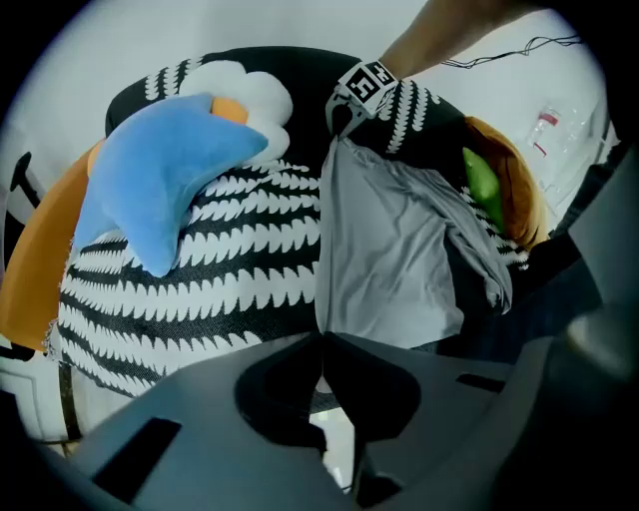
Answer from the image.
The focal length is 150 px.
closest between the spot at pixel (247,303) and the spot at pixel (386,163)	the spot at pixel (247,303)
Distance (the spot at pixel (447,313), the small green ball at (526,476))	not in the image
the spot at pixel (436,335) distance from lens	16 centimetres
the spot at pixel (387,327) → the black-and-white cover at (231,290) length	18 centimetres
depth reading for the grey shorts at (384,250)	21 centimetres
